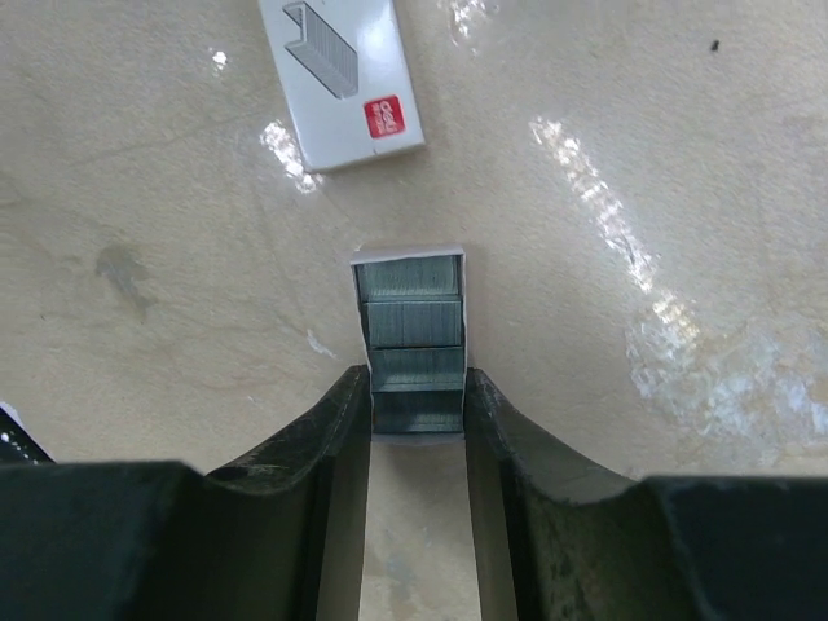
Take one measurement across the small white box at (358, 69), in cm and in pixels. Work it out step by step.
True size ≈ 2.9 cm
Edge pixels: (284, 87), (404, 58)
Size in the image = √((404 - 284)² + (87 - 58)²) = 123 px
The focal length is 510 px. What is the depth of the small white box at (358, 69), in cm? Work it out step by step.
Distance from the camera = focal length · true size / size in the image = 510 · 2.9 / 123 = 12.0 cm
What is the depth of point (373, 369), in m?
0.14
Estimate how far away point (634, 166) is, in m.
0.13
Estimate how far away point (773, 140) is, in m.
0.13
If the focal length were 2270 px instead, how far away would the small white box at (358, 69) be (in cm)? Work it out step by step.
Distance from the camera = focal length · true size / size in the image = 2270 · 2.9 / 123 = 53.5 cm
